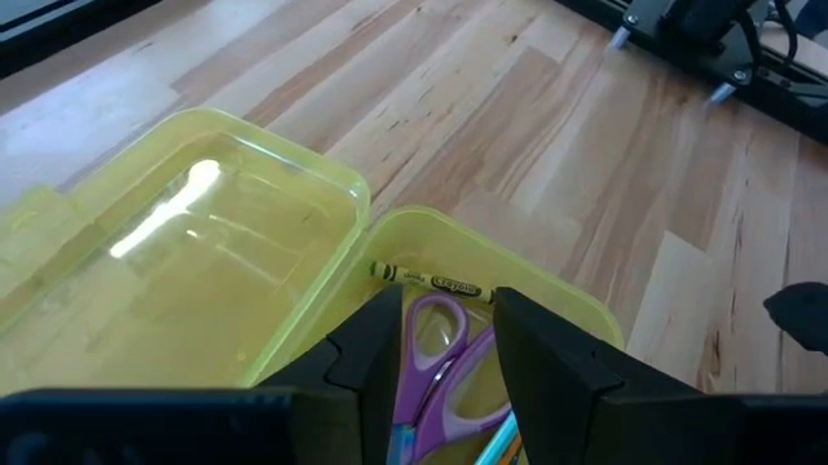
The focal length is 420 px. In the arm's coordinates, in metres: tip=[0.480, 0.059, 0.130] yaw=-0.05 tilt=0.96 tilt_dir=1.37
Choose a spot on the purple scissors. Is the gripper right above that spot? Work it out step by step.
Purple scissors: pixel (430, 426)
Where the gripper would land: (389, 407)
Error right in the picture ~ 0.018 m
Error up in the picture ~ -0.011 m
Picture right, in the arm's axes = (cos(yaw), sin(yaw)) = (cos(-0.05), sin(-0.05)) = (0.999, -0.050)
Picture up, in the arm's axes = (-sin(yaw), cos(yaw)) = (0.050, 0.999)
Move = error right * picture right + error up * picture up = 0.018 * (0.999, -0.050) + (-0.011) * (0.050, 0.999) = (0.017, -0.012) m
New position = tip + move = (0.480, 0.059) + (0.017, -0.012) = (0.497, 0.047) m
Length of the move = sqrt(0.017**2 + (-0.012)**2) = 0.021 m
Lined up (within 0.02 m)? 0.021 >= 0.02, so no
